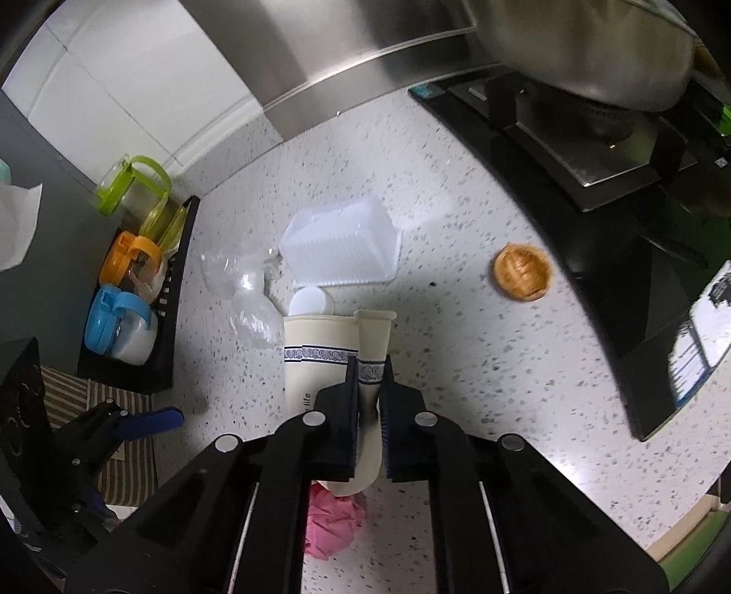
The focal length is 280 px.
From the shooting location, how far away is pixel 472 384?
0.146m

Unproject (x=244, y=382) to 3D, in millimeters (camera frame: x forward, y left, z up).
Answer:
(204, 97, -69)

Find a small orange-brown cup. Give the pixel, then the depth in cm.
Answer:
(522, 272), 15.1 cm

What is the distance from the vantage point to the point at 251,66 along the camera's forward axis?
245 millimetres

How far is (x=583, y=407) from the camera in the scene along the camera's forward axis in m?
0.113

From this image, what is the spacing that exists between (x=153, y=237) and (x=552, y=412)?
475mm

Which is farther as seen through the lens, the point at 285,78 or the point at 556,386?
the point at 285,78

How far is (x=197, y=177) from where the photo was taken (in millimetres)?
350

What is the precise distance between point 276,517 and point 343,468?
0.087ft

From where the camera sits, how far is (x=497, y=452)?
6.4 cm

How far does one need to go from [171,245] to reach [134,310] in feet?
0.488

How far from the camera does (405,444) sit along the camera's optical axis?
7.3 cm

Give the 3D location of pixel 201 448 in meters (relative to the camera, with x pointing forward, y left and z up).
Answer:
(0.192, 0.144, -0.134)

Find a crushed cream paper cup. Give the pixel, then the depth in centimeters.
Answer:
[320,361], 14.7 centimeters

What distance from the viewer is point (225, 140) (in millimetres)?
318

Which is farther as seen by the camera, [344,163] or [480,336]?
[344,163]

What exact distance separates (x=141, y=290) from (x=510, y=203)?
432 millimetres

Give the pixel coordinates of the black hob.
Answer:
[572,150]

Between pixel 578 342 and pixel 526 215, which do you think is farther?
pixel 526 215

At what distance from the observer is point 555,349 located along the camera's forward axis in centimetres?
13.3
